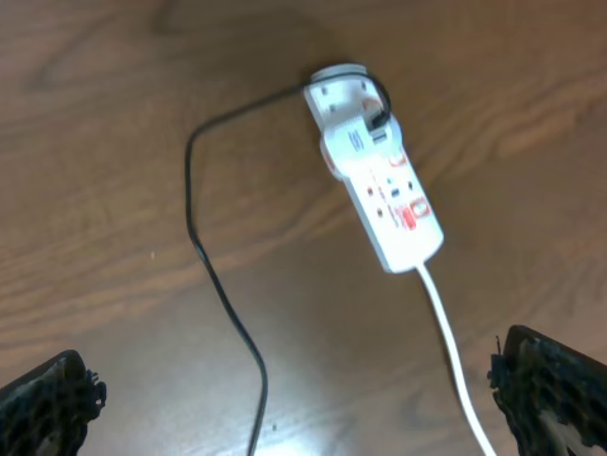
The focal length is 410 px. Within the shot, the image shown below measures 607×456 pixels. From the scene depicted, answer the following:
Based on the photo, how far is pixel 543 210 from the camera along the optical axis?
1.471ft

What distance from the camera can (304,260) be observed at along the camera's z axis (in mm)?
407

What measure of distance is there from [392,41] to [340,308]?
0.288 meters

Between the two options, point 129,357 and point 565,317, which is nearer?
point 129,357

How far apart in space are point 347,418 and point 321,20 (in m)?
0.405

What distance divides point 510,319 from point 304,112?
30.0 cm

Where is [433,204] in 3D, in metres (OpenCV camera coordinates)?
(0.134, -0.024, 0.433)

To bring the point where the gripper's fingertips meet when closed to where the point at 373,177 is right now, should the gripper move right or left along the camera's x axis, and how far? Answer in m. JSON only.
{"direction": "right", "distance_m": 0.073}

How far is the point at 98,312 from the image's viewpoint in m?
0.374

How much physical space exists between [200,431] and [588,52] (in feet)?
1.896

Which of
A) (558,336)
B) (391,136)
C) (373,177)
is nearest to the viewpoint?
(391,136)

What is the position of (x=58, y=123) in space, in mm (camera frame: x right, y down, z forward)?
(-237, -101, 383)

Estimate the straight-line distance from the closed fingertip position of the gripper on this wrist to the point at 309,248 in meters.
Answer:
0.315

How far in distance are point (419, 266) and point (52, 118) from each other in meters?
0.386

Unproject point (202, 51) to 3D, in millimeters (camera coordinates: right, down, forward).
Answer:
(-102, -179, 410)

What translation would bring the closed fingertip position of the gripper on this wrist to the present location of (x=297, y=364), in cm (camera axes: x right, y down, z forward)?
(0.0, 9.7, 30.3)

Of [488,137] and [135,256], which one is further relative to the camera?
[488,137]

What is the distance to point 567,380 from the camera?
7.4 cm

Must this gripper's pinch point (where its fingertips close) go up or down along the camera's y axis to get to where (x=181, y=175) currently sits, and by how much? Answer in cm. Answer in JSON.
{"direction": "up", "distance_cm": 8.6}

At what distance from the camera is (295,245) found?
407 millimetres

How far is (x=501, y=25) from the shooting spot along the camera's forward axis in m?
0.465

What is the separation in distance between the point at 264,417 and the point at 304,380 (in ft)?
0.165

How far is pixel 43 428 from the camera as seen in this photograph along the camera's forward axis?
80mm

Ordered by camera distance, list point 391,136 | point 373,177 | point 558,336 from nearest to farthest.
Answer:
point 391,136 → point 373,177 → point 558,336

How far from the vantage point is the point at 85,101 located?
0.388m

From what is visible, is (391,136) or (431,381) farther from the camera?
(431,381)

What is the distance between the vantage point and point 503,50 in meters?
0.463
